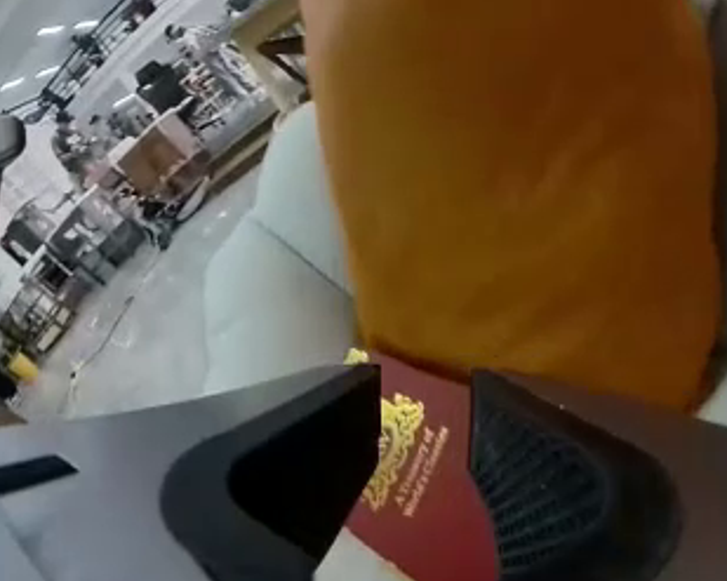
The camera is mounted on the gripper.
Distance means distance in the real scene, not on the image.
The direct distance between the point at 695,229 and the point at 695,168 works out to 0.048 m.
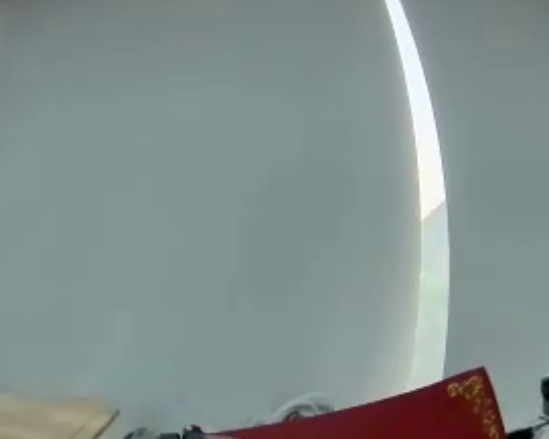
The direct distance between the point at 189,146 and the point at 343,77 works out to 0.527 m.
